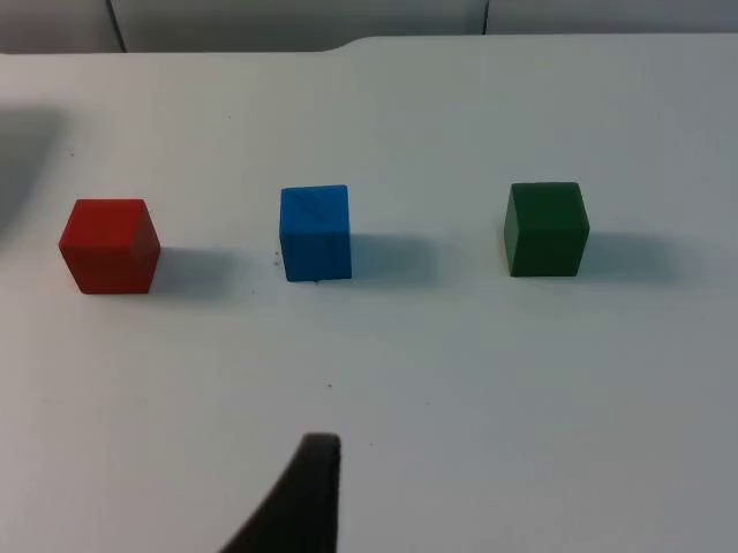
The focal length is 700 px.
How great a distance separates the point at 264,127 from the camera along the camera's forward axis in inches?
26.07

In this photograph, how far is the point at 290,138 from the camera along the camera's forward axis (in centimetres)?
64.9

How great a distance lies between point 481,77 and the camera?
70.8 centimetres

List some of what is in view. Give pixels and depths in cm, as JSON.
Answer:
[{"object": "blue cube", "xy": [316, 232], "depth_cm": 49.2}, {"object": "green cube", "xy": [546, 227], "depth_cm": 49.0}]

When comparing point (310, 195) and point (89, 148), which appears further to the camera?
point (89, 148)

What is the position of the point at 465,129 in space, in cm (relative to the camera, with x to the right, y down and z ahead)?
(9.0, -15.5, 65.1)

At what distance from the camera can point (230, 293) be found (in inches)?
20.69

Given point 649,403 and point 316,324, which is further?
point 316,324

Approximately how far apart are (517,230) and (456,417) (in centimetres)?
14.2

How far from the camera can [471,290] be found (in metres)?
0.52

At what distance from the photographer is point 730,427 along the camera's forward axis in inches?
17.31

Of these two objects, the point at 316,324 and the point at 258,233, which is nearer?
the point at 316,324

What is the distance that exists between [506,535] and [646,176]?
34.8 centimetres

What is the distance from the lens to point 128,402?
46.5 centimetres

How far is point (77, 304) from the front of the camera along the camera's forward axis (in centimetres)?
52.2

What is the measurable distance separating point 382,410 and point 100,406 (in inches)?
7.25

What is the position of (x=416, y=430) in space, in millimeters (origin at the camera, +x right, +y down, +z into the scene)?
(31, 85, 444)

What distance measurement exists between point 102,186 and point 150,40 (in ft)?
0.92
